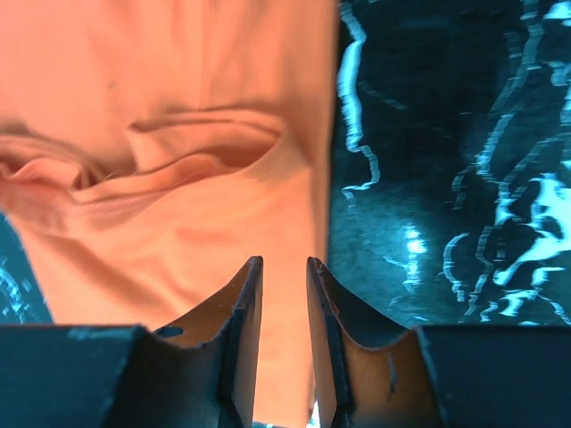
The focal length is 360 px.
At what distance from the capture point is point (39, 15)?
0.584ft

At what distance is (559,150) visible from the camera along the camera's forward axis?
0.480 ft

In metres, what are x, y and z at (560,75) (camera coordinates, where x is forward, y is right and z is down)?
(0.137, 0.107, -0.054)

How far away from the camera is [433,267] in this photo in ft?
0.605

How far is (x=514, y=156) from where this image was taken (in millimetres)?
153

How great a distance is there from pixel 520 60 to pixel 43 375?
17.4cm

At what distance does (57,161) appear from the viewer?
210 mm

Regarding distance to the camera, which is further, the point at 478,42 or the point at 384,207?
the point at 384,207

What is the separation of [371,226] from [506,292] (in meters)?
0.075

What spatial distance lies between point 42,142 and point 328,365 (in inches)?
8.62

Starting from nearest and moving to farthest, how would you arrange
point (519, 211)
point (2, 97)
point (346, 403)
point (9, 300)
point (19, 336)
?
point (19, 336), point (346, 403), point (519, 211), point (2, 97), point (9, 300)

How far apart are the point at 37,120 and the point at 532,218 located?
10.72 inches

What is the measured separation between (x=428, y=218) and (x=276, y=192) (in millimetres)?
77

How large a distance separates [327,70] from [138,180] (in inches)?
4.31

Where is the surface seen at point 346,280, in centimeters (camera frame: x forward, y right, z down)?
(20.4, 3.5, 3.9)

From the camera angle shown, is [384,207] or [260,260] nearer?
[260,260]

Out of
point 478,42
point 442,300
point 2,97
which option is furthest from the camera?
point 2,97

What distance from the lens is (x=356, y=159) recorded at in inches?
6.88

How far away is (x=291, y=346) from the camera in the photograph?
8.18 inches

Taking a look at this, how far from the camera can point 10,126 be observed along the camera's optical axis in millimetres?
223

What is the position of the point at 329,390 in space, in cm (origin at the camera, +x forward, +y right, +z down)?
(8.0, 1.0, 4.0)

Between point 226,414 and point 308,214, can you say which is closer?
point 226,414

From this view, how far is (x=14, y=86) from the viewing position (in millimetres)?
206
